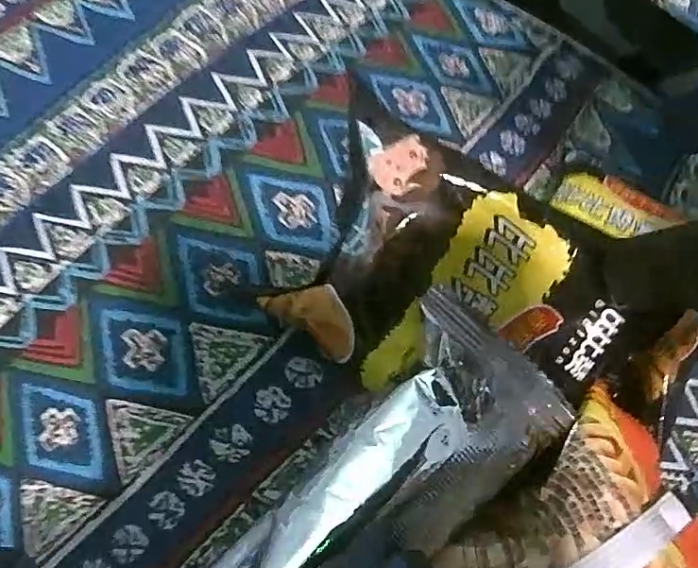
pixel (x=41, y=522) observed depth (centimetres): 14.0
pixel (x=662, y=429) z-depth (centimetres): 14.2
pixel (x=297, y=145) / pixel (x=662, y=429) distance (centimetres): 15.4
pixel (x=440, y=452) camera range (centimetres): 11.9
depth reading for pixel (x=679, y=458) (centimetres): 16.2
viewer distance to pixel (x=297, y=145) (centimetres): 21.2
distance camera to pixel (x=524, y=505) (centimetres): 12.0
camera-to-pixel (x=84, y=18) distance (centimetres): 21.5
